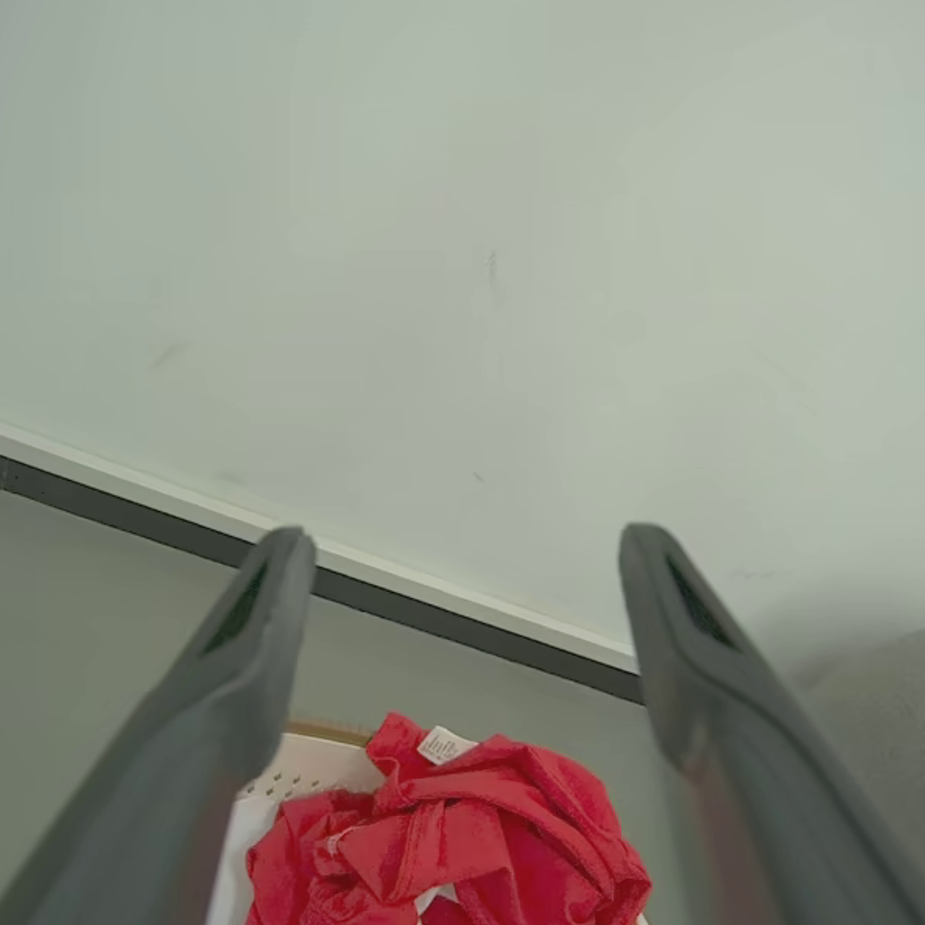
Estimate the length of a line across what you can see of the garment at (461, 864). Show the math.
Actual span ≈ 23.2 cm
Edges: (248, 864), (640, 864)
Span in pixels = 640 - 248 = 392 px
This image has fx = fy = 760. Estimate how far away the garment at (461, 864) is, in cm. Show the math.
Depth = focal length · actual span / span in pixels = 760 · 23.2 / 392 = 45.0 cm
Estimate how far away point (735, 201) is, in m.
0.530
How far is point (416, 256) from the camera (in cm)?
55.8
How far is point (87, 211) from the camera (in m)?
0.542
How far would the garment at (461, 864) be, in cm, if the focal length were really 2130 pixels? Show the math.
Depth = focal length · actual span / span in pixels = 2130 · 23.2 / 392 = 126.1 cm
